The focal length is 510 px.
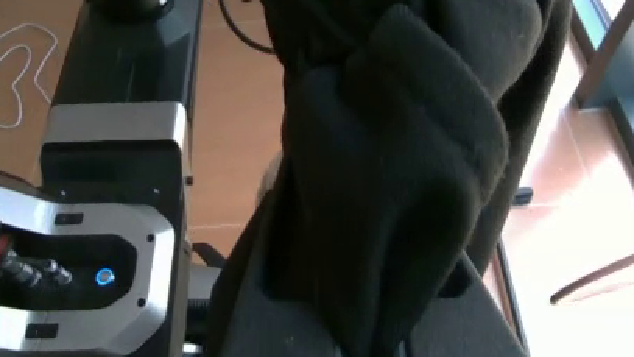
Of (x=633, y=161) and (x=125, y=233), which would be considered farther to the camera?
(x=633, y=161)

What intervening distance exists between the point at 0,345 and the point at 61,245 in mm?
96

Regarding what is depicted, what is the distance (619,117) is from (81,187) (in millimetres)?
1413

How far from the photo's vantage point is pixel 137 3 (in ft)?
1.82

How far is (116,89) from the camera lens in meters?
0.53

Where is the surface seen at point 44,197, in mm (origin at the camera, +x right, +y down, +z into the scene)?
(-263, 18, 478)

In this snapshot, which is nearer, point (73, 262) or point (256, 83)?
point (73, 262)

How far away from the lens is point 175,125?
0.52 metres

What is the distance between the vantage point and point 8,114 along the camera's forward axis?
1.61m

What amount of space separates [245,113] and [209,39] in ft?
1.17

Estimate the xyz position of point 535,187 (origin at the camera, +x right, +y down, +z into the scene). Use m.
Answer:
(0.578, 0.024, 1.343)

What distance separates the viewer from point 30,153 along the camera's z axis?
5.004ft

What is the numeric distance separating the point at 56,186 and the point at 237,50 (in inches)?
48.99

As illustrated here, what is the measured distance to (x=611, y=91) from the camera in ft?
4.48

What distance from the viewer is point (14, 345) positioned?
0.40 meters

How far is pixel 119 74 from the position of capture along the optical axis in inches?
21.43

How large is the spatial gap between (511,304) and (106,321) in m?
1.02

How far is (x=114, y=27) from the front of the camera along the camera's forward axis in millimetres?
568

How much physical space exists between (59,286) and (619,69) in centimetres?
136.4

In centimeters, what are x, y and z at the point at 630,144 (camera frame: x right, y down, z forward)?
(84.1, -9.3, 135.8)

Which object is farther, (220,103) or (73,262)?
(220,103)
